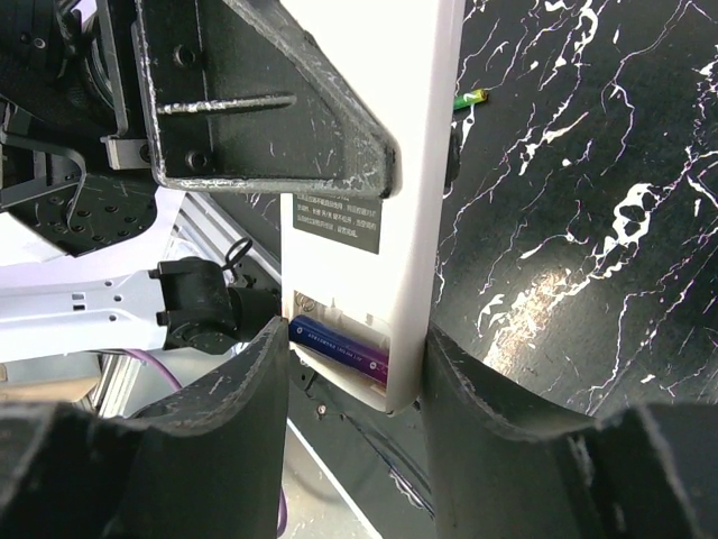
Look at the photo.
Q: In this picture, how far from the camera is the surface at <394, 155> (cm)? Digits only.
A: 10.0
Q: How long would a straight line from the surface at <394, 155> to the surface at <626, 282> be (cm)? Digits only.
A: 26.6
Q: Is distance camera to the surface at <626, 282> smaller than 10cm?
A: No
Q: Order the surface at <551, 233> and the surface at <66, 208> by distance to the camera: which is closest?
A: surface at <66, 208>
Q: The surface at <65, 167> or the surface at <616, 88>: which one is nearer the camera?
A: surface at <65, 167>
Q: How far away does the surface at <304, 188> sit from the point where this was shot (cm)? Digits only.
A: 11.3
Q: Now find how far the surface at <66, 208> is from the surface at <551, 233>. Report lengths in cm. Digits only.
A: 31.9
